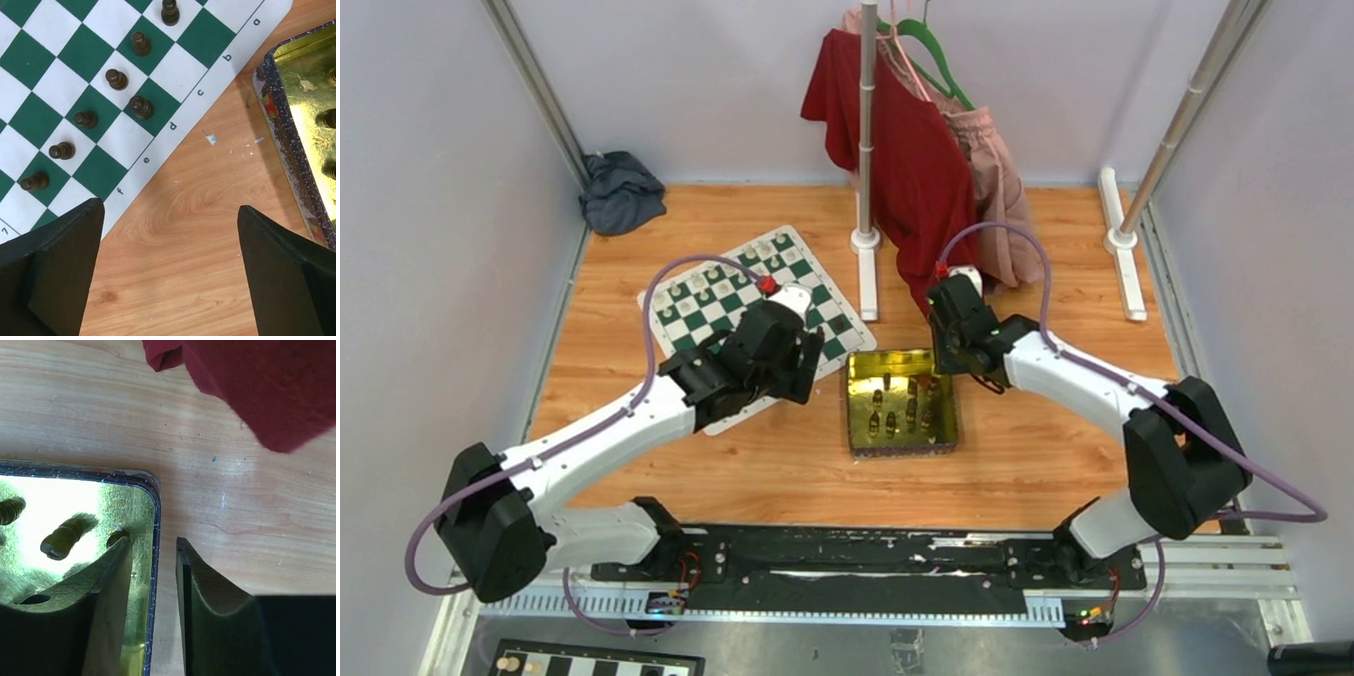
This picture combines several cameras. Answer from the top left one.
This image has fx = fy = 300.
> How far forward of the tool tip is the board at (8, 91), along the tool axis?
14.0 centimetres
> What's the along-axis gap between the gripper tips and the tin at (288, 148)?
8.3 centimetres
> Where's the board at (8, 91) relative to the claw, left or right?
left
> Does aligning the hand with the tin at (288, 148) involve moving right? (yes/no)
yes
